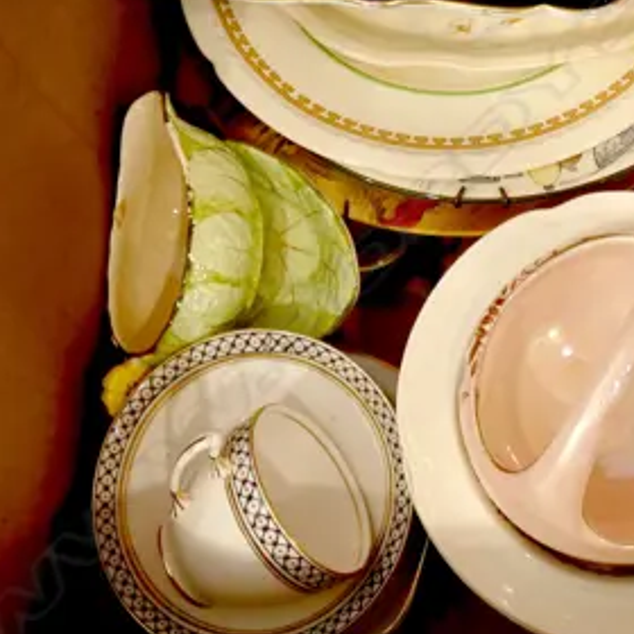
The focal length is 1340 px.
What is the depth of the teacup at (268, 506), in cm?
48.8
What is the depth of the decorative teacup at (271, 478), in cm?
48.8
